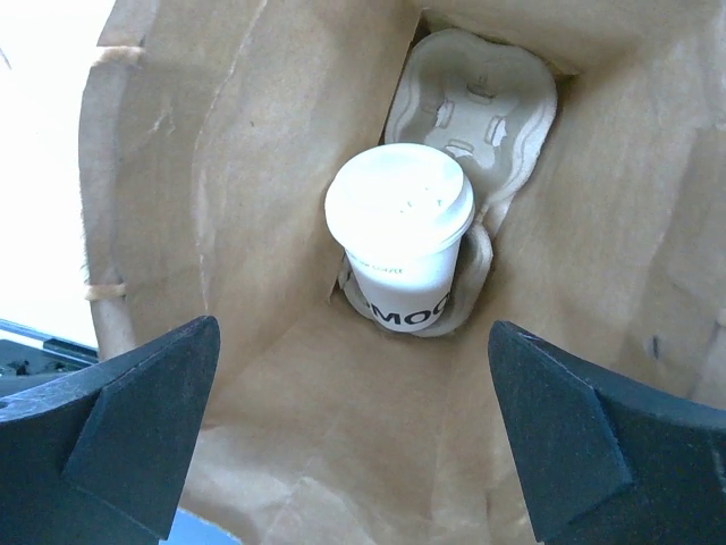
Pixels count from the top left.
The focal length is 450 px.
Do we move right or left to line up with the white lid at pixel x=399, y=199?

right

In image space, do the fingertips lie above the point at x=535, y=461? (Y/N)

Y

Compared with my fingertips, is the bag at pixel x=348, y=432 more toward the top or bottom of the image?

bottom

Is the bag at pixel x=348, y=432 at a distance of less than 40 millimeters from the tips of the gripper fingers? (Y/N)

N

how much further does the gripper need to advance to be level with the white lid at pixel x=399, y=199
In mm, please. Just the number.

104

